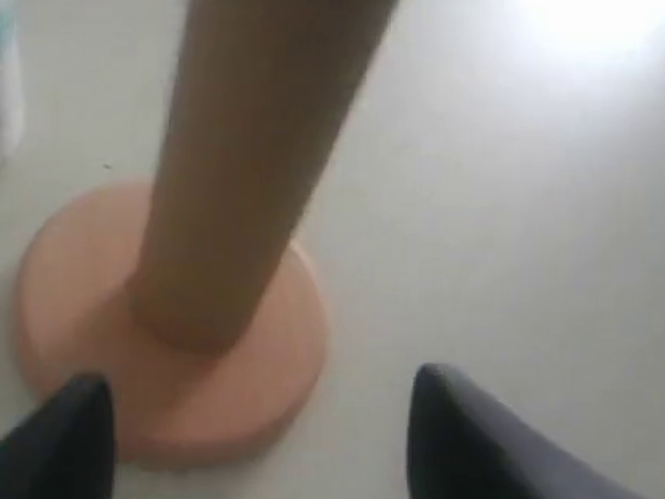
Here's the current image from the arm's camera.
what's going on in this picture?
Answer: a blurry close-up shows a tan, rod-like piece standing on a round pinkish-orange disc on a pale surface, with dark gripper tips at the bottom edge.
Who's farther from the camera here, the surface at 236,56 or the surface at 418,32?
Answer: surface at 418,32
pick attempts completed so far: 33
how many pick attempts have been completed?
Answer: 33 pick attempts
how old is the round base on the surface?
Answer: i can't tell its age from the photo.
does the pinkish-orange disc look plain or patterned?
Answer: plain, no pattern
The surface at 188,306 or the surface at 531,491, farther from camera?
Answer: surface at 188,306
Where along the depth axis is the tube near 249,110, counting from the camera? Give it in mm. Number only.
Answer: 196
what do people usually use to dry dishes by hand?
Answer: a dish towel
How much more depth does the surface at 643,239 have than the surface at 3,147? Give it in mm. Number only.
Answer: 106
